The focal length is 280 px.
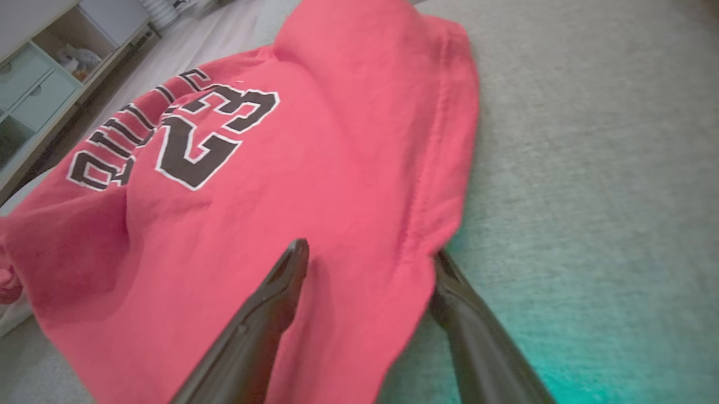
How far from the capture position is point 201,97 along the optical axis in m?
0.219

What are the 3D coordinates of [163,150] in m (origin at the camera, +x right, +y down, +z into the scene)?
(-0.123, -0.047, 0.170)

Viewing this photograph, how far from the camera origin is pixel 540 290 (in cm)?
8.4

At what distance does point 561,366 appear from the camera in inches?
2.91

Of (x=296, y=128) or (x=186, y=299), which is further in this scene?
(x=296, y=128)

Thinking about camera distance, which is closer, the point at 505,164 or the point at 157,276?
the point at 505,164

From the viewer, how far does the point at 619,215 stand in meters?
0.084

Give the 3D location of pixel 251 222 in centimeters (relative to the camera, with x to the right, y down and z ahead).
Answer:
(-5.1, -0.1, 13.0)

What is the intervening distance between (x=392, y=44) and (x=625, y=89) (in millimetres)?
105

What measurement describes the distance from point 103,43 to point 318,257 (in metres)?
2.802

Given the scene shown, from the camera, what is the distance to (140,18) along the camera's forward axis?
79.68 inches

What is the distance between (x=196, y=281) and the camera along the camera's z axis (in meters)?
0.122

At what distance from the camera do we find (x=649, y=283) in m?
0.074

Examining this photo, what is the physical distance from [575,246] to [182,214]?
17.2 cm

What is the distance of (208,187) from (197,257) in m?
0.042

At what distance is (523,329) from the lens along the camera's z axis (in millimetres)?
81

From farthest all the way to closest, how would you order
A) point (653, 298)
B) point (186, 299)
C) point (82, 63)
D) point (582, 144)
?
point (82, 63) > point (186, 299) > point (582, 144) > point (653, 298)

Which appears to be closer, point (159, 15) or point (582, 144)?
point (582, 144)

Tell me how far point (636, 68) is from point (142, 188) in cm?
24.8

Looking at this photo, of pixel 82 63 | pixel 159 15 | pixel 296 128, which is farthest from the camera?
pixel 159 15

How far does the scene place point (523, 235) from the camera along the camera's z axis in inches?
3.60

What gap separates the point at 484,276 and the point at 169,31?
318.9 cm

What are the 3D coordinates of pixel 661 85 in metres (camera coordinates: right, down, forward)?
(0.117, -0.054, 0.101)
